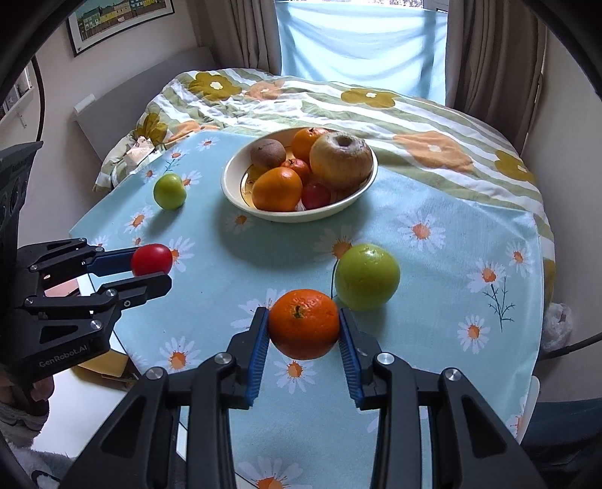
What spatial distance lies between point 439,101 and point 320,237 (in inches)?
58.05

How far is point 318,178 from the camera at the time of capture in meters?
0.251

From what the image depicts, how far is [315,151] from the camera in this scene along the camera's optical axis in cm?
23.5

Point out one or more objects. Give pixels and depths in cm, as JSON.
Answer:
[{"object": "big green apple", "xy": [367, 276], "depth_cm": 16.6}, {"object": "tomato", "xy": [152, 259], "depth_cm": 13.4}]

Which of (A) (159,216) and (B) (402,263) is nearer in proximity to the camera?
(B) (402,263)

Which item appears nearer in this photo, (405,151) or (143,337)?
(143,337)

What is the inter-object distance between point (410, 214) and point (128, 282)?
0.927 feet

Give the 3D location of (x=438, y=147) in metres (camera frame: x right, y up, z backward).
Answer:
(0.456, 0.365, -0.607)

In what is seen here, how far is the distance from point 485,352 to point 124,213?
55.4 cm

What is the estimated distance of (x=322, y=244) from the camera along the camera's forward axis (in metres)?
0.241

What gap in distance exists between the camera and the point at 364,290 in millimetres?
166

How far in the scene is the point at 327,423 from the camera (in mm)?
148

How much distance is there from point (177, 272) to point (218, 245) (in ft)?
0.194

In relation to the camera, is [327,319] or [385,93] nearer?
[327,319]

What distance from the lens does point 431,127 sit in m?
0.685

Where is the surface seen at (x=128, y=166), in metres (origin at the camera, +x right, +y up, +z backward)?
(-0.803, 0.416, -0.781)

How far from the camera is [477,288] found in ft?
0.627

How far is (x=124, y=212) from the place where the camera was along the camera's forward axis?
1.072 feet
